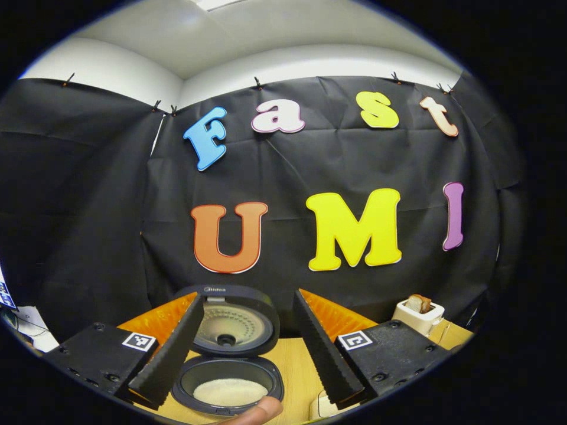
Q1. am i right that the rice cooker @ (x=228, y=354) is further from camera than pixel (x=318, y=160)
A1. No.

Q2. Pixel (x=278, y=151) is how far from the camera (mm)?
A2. 640mm.

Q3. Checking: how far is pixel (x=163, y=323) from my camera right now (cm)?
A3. 7.4cm.

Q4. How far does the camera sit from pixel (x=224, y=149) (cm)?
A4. 69.0cm.

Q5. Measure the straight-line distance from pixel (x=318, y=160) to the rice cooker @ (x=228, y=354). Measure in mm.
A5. 663mm.

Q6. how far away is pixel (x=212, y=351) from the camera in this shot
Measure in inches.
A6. 10.1in.

